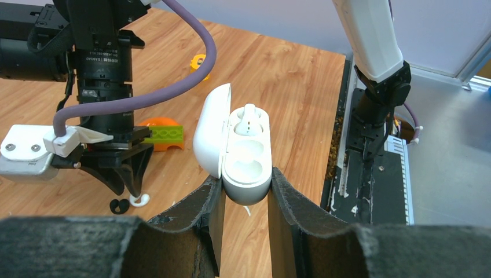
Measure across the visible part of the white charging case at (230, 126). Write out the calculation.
Real size ≈ 6.2 cm
Edges: (228, 84), (235, 202)
Apparent size = sqrt((235 - 228)^2 + (202 - 84)^2) = 118 px
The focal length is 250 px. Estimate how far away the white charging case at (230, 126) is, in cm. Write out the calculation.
Depth = focal length * real size / apparent size = 250 * 6.2 / 118 = 13.1 cm
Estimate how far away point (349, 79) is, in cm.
64.2
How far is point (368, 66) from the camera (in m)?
0.390
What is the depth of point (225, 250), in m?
0.338
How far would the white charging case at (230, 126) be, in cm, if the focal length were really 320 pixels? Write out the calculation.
Depth = focal length * real size / apparent size = 320 * 6.2 / 118 = 16.8 cm
